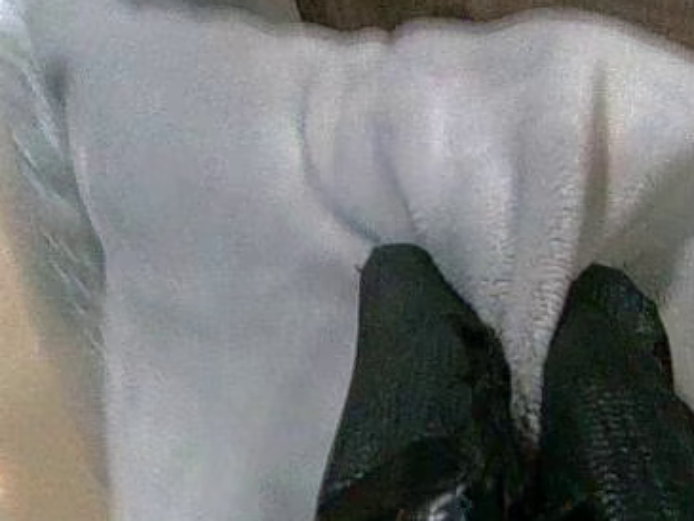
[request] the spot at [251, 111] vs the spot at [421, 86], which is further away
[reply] the spot at [251, 111]
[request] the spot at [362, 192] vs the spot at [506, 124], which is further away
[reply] the spot at [362, 192]
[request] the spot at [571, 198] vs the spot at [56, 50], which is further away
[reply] the spot at [56, 50]
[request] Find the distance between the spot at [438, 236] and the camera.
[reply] 8.3 cm
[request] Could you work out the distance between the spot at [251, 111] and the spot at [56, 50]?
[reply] 13.3 cm
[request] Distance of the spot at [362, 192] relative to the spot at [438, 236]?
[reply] 2.4 cm
